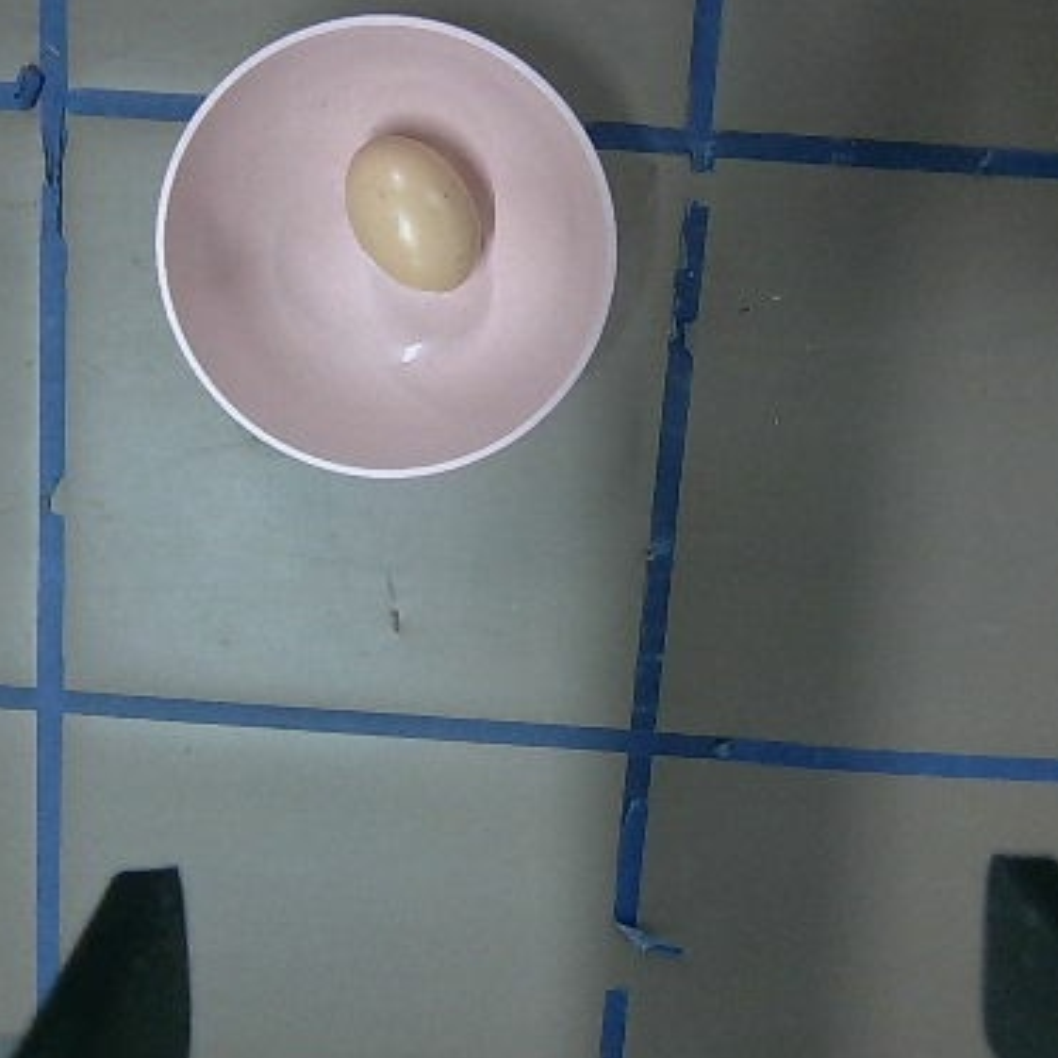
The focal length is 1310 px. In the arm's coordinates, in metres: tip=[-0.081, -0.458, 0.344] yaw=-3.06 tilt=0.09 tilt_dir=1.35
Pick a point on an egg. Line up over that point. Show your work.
Egg: at (417, 210)
Where the gripper would land: (531, 404)
Offset right in the image ~ -0.040 m
Offset up in the image ~ 0.076 m
Image right, in the arm's axes = (cos(yaw), sin(yaw)) = (cos(-3.06), sin(-3.06)) = (-0.997, -0.082)
Image up, in the arm's axes = (-sin(yaw), cos(yaw)) = (0.082, -0.997)
Move = offset right * image right + offset up * image up = -0.040 * (-0.997, -0.082) + 0.076 * (0.082, -0.997) = (0.046, -0.072) m
Goal = tip + move = (-0.081, -0.458) + (0.046, -0.072) = (-0.035, -0.530) m
Length of the move = sqrt(0.046**2 + (-0.072)**2) = 0.085 m
Lined up before moving (within 0.02 m)? 0.085 >= 0.02, so no
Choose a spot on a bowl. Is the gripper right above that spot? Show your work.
Bowl: at (298, 312)
Where the gripper would land: (531, 404)
Offset right in the image ~ -0.086 m
Offset up in the image ~ 0.037 m
Image right, in the arm's axes = (cos(yaw), sin(yaw)) = (cos(-3.06), sin(-3.06)) = (-0.997, -0.082)
Image up, in the arm's axes = (-sin(yaw), cos(yaw)) = (0.082, -0.997)
Move = offset right * image right + offset up * image up = -0.086 * (-0.997, -0.082) + 0.037 * (0.082, -0.997) = (0.089, -0.030) m
Goal = tip + move = (-0.081, -0.458) + (0.089, -0.030) = (0.008, -0.488) m
Length of the move = sqrt(0.089**2 + (-0.030)**2) = 0.094 m
Lined up (within 0.02 m)? 0.094 >= 0.02, so no
